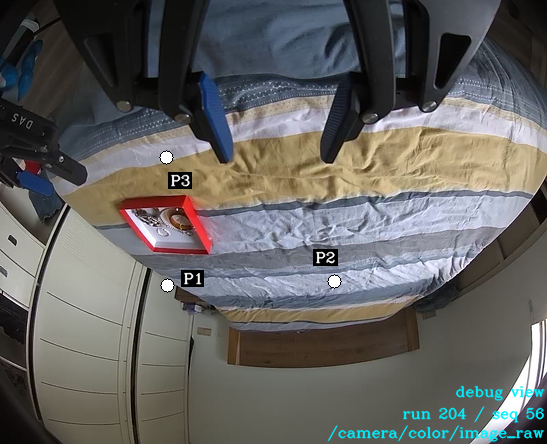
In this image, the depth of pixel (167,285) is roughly 173.7 centimetres.
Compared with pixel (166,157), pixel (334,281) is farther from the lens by 53.4 centimetres.
